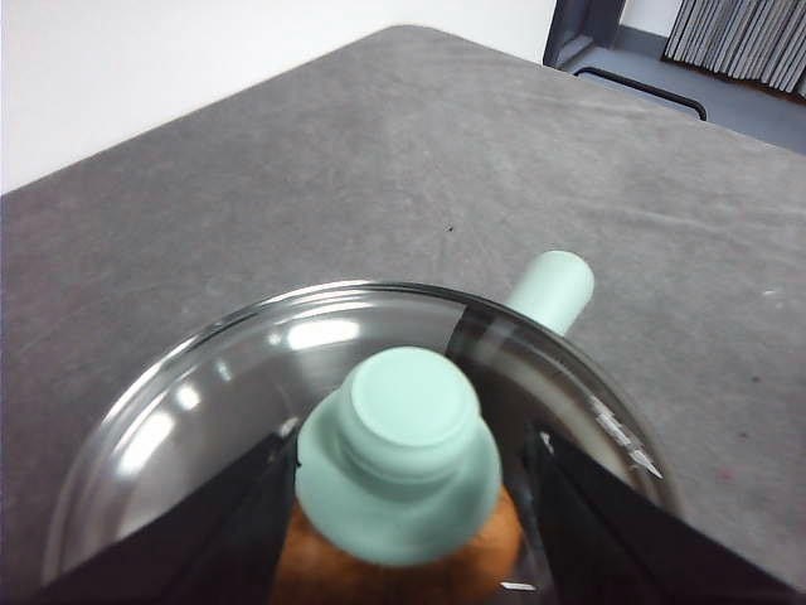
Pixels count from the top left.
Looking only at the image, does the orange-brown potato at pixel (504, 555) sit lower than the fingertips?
yes
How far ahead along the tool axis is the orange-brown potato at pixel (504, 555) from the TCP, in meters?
about 0.008 m
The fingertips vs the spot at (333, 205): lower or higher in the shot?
lower
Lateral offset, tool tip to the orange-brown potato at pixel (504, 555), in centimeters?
right by 2.2 cm
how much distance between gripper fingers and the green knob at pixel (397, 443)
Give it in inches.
about 0.3 in
